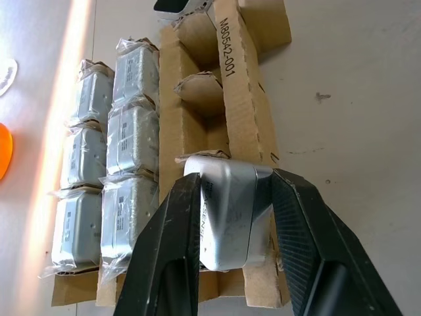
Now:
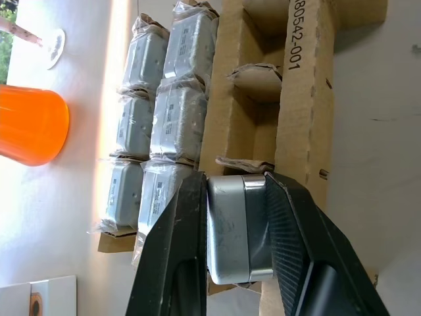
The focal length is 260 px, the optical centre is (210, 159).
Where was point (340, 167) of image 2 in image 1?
hidden
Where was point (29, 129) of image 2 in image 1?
out of view
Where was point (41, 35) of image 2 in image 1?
out of view
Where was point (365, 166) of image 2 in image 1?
hidden
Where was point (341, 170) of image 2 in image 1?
hidden
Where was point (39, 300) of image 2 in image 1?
out of view
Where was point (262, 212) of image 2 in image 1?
on the gripper
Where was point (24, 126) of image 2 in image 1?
out of view
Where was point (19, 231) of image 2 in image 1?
out of view
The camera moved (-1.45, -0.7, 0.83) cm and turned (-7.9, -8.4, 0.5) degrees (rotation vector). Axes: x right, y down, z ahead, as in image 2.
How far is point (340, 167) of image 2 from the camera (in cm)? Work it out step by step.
Match in image 1: hidden, so can't triangulate
Estimated depth: about 12.8 cm
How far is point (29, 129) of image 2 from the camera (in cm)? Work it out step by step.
Match in image 1: out of view, so can't triangulate
Estimated depth: about 29.9 cm
